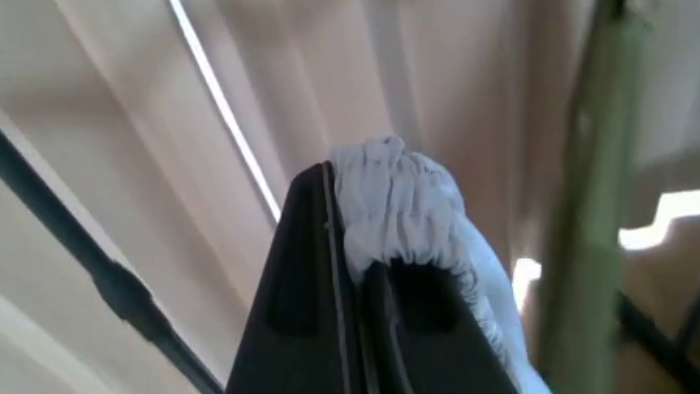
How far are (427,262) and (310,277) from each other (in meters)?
0.022

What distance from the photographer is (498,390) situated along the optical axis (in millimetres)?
75

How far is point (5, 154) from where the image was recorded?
11.96 inches

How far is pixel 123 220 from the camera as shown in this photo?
2.280 feet

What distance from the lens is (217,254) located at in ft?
2.827

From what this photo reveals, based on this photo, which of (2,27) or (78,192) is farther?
(78,192)

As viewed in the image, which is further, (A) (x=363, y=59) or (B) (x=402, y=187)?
(A) (x=363, y=59)

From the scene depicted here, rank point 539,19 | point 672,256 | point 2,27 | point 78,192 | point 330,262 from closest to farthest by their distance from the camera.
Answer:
point 330,262, point 2,27, point 78,192, point 539,19, point 672,256

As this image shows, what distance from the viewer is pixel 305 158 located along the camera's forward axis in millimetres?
758

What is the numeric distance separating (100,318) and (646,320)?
1.084 meters

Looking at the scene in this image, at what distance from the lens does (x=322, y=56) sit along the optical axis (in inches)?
26.68

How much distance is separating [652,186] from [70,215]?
1.165m

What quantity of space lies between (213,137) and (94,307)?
0.388 metres

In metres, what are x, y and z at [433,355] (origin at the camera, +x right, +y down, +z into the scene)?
(0.012, 0.024, 0.079)

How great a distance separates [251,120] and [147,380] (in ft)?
2.091

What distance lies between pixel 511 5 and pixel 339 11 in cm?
26.3

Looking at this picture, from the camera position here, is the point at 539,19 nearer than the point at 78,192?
No

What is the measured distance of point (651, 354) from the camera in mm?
1083

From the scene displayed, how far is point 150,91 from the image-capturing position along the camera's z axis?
2.029 feet

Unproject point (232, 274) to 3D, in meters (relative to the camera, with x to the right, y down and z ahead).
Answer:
(-0.214, 0.141, 0.903)

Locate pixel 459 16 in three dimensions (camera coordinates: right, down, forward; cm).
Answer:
(15.0, -25.0, 72.2)

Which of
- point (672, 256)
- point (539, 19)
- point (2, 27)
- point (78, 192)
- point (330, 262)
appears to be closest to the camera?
point (330, 262)

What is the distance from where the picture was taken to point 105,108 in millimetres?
621
